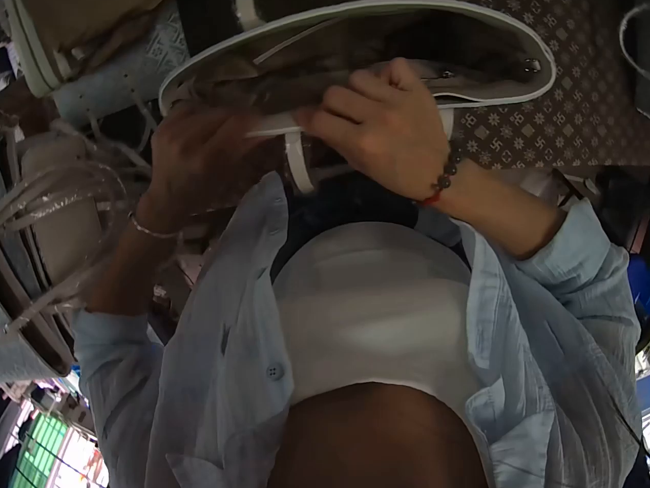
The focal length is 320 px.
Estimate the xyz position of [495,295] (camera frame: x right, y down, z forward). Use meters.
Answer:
(0.106, 0.032, 0.175)

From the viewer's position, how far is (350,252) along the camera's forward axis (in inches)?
12.14

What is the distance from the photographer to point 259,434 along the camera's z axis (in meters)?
0.15

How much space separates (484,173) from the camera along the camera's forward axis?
0.23 m

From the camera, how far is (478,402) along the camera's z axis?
0.14m

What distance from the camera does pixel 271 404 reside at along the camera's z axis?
0.537 ft

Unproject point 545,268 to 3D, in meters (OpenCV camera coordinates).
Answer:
(0.194, 0.019, 0.229)

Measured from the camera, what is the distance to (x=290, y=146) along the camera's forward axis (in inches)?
10.50

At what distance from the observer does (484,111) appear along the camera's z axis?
17.63 inches

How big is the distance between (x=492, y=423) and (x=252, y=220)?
33.5 centimetres

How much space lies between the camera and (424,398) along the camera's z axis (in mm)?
153

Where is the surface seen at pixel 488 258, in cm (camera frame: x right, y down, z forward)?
(10.9, 0.9, 19.0)

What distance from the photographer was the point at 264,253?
0.29 meters

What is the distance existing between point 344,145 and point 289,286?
16.9 cm

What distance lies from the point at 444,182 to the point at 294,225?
243mm
